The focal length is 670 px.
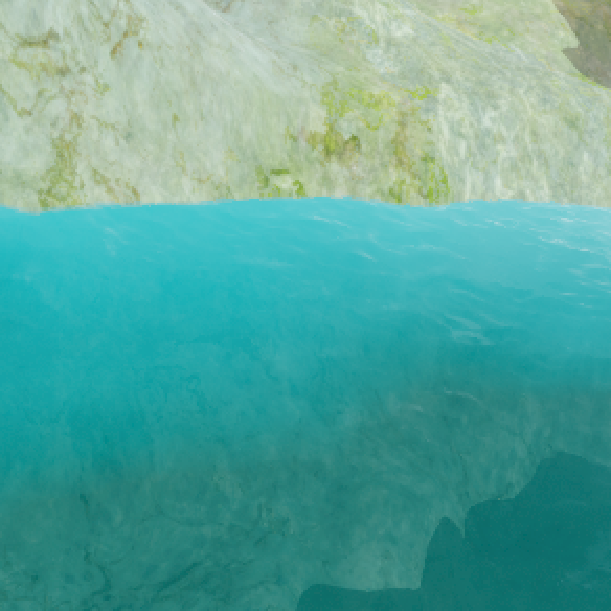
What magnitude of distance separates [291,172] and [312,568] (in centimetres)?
1264

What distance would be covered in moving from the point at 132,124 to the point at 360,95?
822 cm

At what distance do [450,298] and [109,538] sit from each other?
1309 centimetres

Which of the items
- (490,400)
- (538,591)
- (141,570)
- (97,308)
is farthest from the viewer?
(490,400)

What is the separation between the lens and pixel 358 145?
78.1 feet

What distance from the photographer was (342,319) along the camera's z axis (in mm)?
20361

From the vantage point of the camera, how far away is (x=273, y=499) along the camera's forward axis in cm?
1664

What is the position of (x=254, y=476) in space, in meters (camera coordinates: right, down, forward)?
(-1.26, 4.40, 16.83)

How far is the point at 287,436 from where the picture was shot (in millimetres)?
17634

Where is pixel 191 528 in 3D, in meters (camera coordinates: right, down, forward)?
(-2.74, 5.49, 16.10)

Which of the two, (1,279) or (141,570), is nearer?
(141,570)

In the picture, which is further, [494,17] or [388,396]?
[494,17]

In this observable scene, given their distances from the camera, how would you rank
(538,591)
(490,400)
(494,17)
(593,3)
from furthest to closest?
1. (593,3)
2. (494,17)
3. (490,400)
4. (538,591)

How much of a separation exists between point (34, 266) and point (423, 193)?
1269 cm

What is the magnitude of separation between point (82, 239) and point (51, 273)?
1242mm

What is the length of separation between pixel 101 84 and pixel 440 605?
1704cm

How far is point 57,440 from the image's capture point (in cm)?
1543

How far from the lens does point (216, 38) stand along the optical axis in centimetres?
2218

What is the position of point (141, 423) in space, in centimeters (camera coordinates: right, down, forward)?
(-384, 292, 1626)

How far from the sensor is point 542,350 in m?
22.2

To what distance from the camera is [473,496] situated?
20205 millimetres

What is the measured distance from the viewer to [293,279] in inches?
796
